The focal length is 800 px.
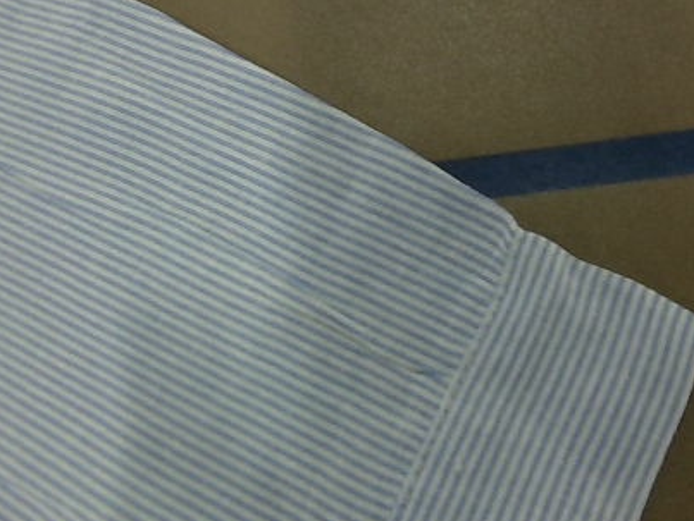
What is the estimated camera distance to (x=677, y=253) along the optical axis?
166 millimetres

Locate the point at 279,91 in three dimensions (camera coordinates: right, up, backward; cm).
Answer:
(-1.6, 4.0, -18.7)

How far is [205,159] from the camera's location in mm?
190

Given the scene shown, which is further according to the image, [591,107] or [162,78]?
[162,78]

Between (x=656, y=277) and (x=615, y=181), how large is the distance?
23mm

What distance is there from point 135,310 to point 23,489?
45 millimetres

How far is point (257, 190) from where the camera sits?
0.610 ft

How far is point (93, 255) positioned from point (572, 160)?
11.3cm

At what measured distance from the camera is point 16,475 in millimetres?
184

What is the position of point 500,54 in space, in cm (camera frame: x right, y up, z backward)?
(3.5, 4.8, -18.1)

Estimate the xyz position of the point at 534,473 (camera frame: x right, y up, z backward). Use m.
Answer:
(0.039, -0.044, -0.165)

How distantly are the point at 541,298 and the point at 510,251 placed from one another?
0.012m

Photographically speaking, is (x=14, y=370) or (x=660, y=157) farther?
(x=14, y=370)

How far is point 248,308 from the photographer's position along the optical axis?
7.09 inches

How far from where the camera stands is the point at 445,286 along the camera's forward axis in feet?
0.568

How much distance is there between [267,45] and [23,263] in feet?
0.258

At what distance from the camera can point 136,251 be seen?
0.189 meters

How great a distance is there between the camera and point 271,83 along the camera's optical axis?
188 mm

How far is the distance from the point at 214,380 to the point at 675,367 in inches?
3.91

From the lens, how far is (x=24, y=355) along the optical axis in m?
0.191
